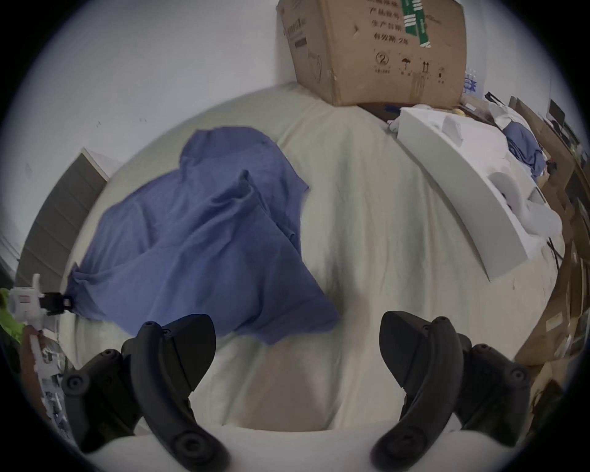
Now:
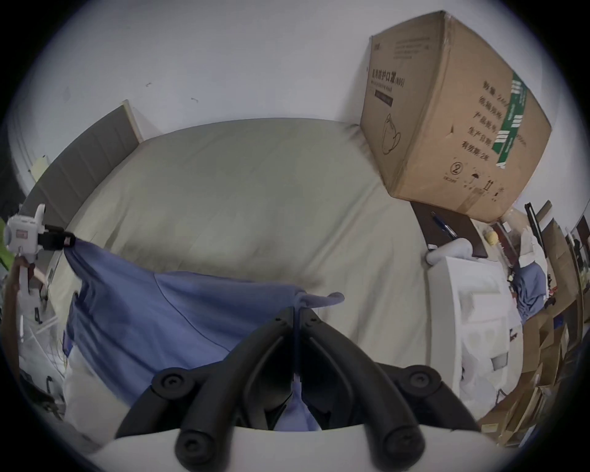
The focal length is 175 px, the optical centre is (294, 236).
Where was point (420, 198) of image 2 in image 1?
[365, 99]
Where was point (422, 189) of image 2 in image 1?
[361, 89]
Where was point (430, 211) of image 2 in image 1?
[381, 105]
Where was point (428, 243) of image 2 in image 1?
[386, 121]
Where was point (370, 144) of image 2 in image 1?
[307, 87]
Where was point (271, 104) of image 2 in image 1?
[210, 95]
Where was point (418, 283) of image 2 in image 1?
[390, 145]
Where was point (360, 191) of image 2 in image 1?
[304, 110]
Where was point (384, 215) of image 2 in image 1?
[331, 116]
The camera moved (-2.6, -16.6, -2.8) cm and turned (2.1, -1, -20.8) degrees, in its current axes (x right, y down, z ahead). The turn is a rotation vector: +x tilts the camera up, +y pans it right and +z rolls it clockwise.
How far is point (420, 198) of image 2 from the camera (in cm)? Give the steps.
Same point in image 1: (365, 99)
Lens distortion: too large to triangulate
Depth ≈ 39.9 cm
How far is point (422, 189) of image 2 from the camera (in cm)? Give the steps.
Same point in image 1: (361, 89)
Lens distortion: too large to triangulate
Depth ≈ 37.4 cm
